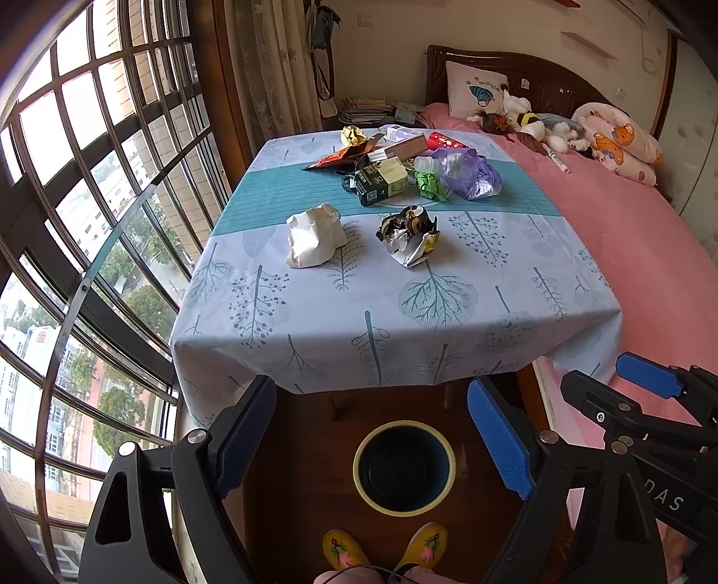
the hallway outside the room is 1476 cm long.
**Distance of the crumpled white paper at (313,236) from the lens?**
32.9 centimeters.

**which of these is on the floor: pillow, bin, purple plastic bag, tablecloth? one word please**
bin

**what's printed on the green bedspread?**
the bedspread is pink, not green

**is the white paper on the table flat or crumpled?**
it's crumpled up

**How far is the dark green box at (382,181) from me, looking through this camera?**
41.6 centimeters.

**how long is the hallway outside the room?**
the hallway is 1476 cm long.

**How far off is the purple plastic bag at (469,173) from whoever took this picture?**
42.8 centimeters.

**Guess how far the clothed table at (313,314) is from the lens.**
31.4 centimeters.

